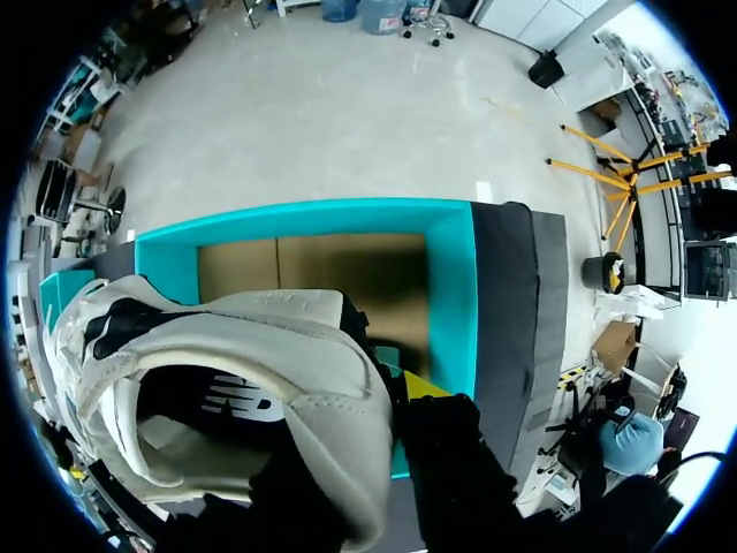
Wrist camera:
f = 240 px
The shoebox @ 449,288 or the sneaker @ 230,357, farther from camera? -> the shoebox
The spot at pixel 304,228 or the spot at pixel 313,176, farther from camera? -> the spot at pixel 313,176
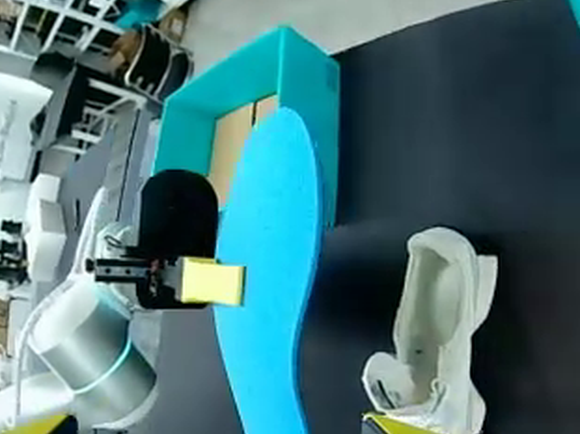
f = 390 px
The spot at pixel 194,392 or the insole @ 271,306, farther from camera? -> the spot at pixel 194,392
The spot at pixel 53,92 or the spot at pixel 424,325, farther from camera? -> the spot at pixel 53,92
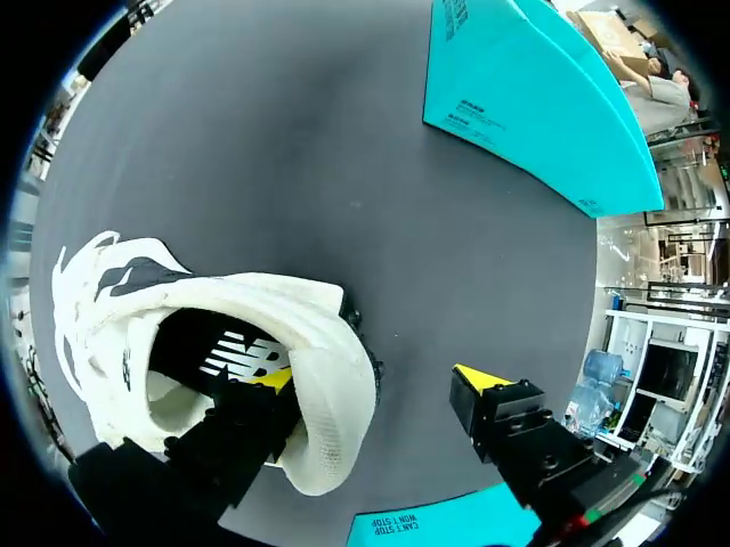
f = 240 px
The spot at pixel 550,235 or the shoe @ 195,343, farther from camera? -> the spot at pixel 550,235
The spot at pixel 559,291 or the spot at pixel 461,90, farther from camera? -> the spot at pixel 559,291
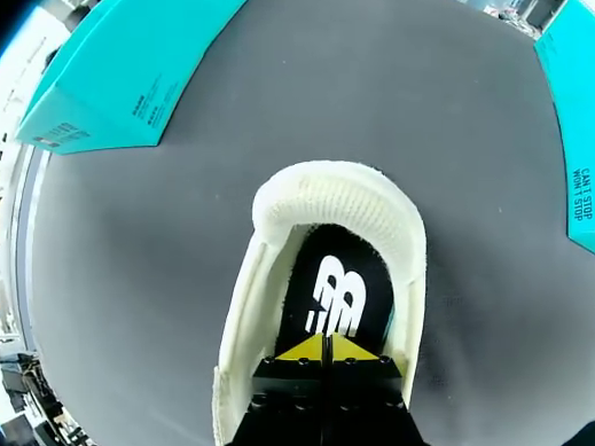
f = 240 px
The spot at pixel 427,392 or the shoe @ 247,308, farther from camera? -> the spot at pixel 427,392
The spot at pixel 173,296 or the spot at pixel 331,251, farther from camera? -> the spot at pixel 173,296
